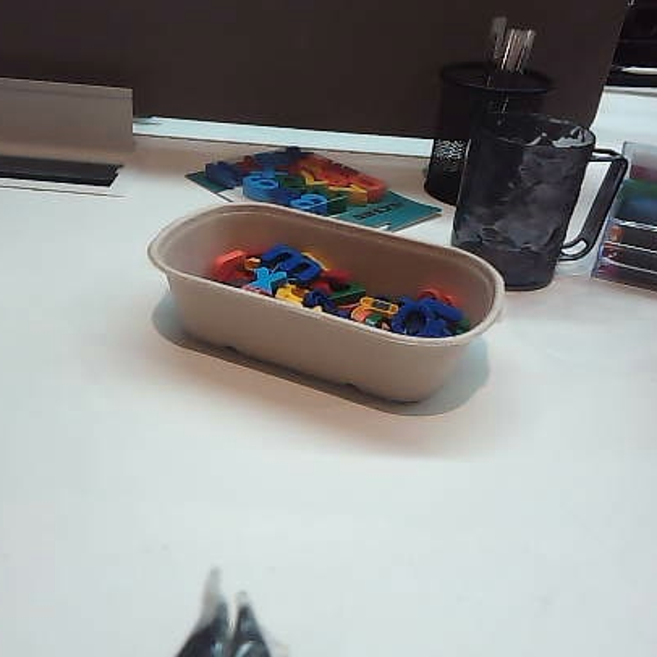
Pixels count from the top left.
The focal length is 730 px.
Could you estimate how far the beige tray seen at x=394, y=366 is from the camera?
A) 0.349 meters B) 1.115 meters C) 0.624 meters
A
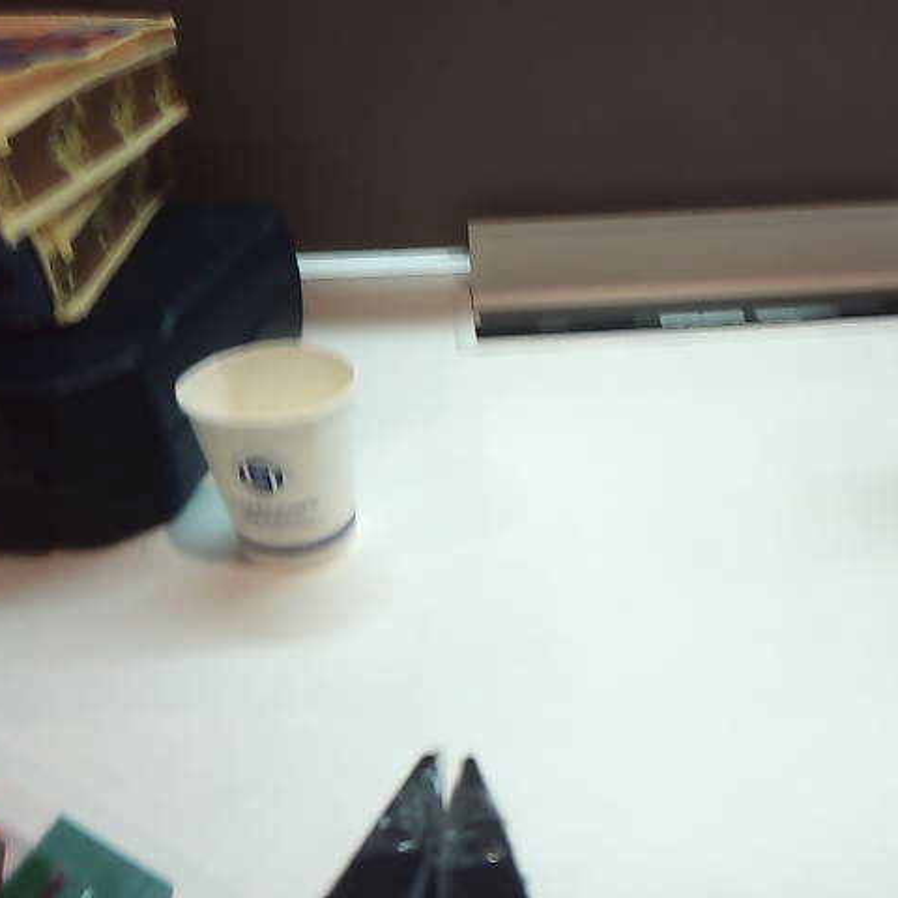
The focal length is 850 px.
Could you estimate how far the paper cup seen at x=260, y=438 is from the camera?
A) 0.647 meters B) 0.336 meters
B
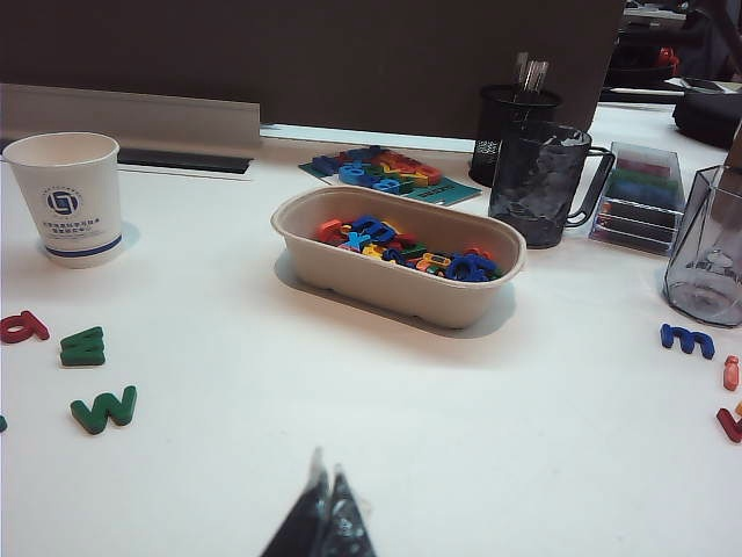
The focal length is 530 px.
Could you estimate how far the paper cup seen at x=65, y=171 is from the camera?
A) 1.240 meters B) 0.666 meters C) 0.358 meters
C
